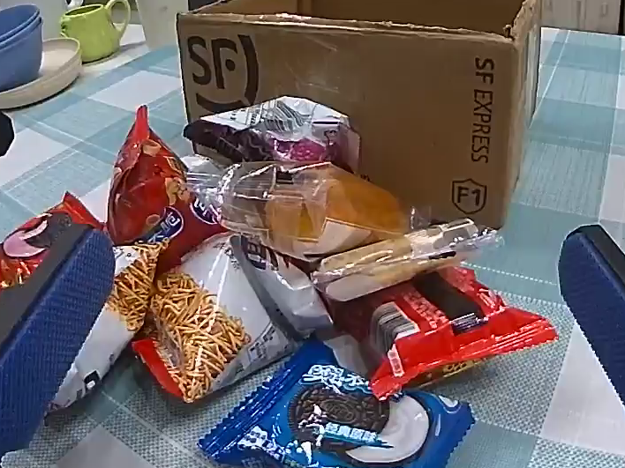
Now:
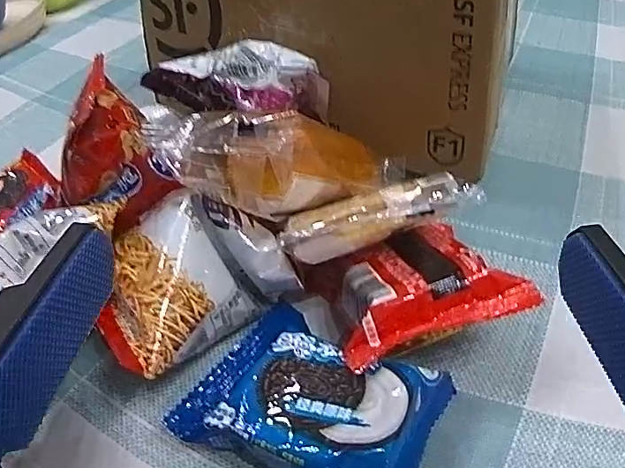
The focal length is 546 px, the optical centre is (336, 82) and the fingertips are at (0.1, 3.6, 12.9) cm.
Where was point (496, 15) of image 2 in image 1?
[515, 72]
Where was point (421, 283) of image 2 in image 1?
[443, 319]
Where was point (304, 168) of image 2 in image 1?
[336, 214]
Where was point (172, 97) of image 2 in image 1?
[212, 148]
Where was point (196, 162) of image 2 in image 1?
[236, 207]
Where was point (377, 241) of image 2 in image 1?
[403, 282]
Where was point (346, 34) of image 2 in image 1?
[376, 91]
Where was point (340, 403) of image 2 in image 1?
[366, 427]
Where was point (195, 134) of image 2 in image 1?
[235, 181]
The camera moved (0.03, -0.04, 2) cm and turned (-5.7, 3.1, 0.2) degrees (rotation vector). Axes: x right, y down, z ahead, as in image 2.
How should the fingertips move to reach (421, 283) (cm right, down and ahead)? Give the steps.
Same point in image 1: (443, 319)
Lens distortion: too large to triangulate
Estimated depth ≈ 19.6 cm
Right of the camera ≈ 3.2 cm
Down from the camera ≈ 7.6 cm
Offset = (right, down, depth) − fingertips = (3.2, 7.6, 19.6) − (0.1, 3.6, 12.9) = (3.1, 4.0, 6.7) cm
If I closed now, would that point be between the fingertips? no
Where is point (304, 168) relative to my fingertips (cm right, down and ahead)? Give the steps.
Same point in image 1: (336, 214)
Lens distortion: too large to triangulate
Estimated depth ≈ 19.8 cm
Right of the camera = (x − centre x) × depth ÷ focal length = (304 − 336) × 19.8 ÷ 546 = -1.2 cm
Down from the camera = (y − centre y) × depth ÷ focal length = (168 − 82) × 19.8 ÷ 546 = 3.1 cm
Offset = (right, down, depth) − fingertips = (-1.2, 3.1, 19.8) − (0.1, 3.6, 12.9) = (-1.3, -0.5, 6.9) cm
If I closed now, would that point be between the fingertips? no
